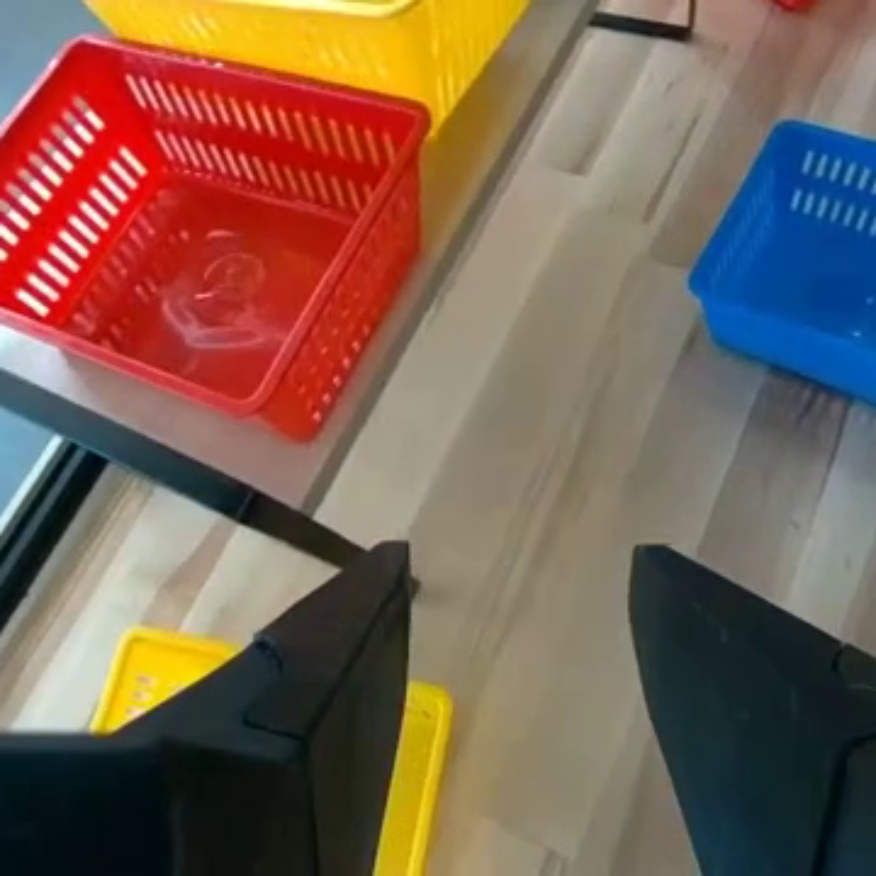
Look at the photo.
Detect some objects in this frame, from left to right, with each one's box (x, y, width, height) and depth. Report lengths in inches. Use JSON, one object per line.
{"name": "yellow plastic basket", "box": [90, 628, 363, 248], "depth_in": 14.1}
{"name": "clear plastic object", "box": [161, 231, 124, 119], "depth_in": 11.7}

